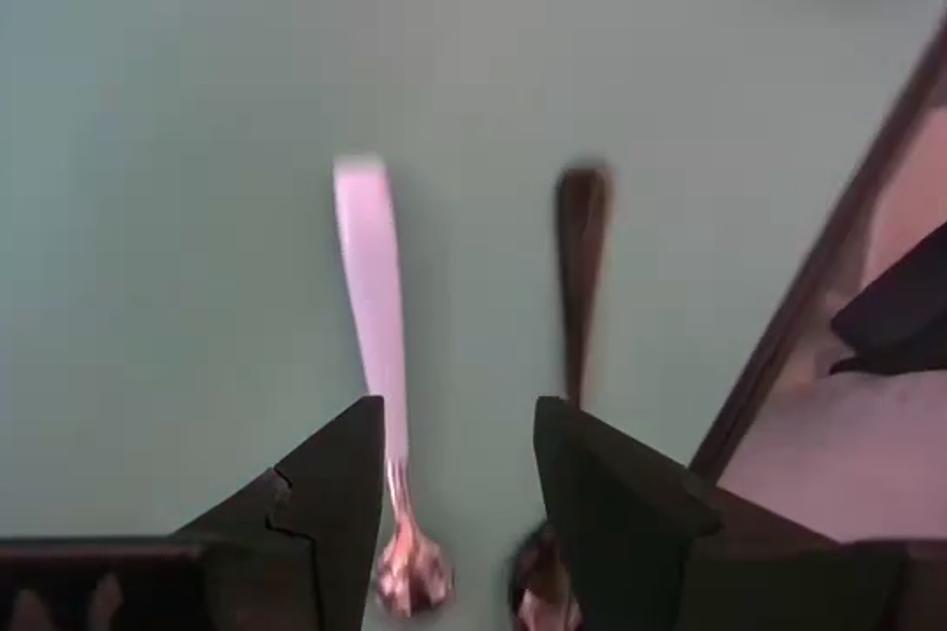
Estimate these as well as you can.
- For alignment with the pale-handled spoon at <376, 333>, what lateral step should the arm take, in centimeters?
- 2.0 cm left
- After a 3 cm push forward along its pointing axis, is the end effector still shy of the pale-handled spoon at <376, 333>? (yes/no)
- yes
